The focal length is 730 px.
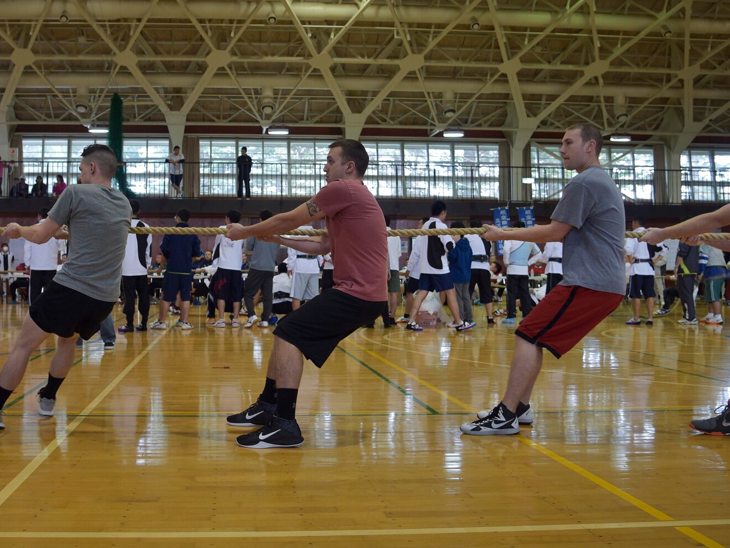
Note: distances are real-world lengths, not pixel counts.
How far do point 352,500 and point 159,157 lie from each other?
30402mm

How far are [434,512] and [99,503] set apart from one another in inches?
57.4

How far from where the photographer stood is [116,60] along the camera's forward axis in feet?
78.7

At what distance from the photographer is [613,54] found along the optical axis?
2599 cm

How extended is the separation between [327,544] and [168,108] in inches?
1059

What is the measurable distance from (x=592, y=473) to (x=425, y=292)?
8.40m

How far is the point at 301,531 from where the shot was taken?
2.87 metres

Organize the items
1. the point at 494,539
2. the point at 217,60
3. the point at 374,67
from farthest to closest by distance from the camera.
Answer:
the point at 374,67
the point at 217,60
the point at 494,539

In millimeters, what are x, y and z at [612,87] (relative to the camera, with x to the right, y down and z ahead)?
(9525, -7233, 29053)

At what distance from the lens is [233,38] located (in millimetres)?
23419

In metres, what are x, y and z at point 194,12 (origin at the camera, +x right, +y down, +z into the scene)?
(-5.50, -8.42, 22.96)

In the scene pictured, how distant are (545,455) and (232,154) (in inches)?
1150

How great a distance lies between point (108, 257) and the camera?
446 centimetres

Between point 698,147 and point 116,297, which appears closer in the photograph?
point 116,297

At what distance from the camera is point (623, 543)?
9.32ft

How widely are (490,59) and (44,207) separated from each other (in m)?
17.6

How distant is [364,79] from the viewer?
92.9 ft

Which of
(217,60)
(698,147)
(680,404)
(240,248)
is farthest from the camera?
(698,147)

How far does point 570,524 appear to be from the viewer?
3.05m

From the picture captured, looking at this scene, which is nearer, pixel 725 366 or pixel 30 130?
pixel 725 366

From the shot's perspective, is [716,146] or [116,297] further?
[716,146]

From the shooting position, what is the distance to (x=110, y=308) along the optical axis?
461 centimetres

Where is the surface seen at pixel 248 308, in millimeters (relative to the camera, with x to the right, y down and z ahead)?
(-2121, 617, 13101)
